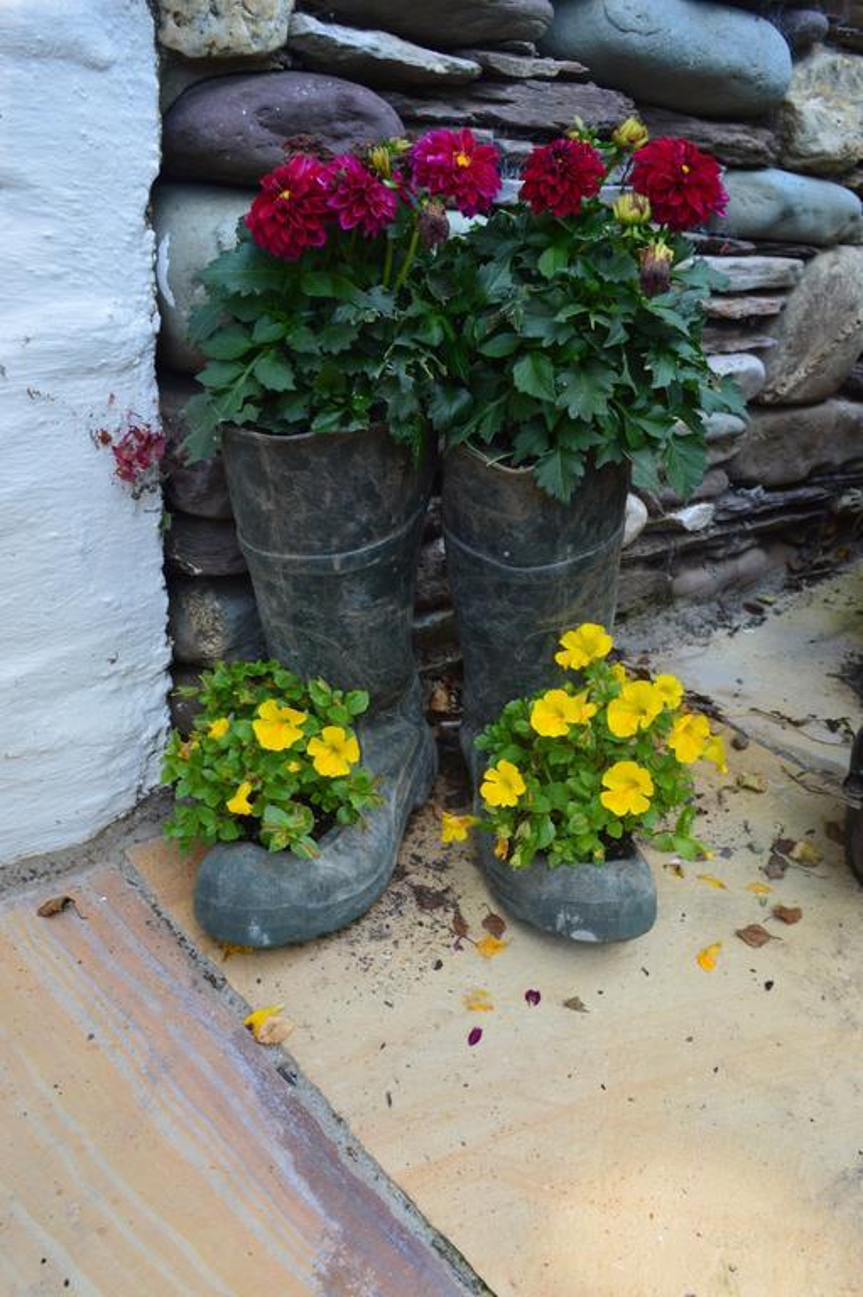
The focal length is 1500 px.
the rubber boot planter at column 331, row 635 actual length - 16 inches
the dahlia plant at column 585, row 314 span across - 10 inches
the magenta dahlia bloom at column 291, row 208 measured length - 3 inches
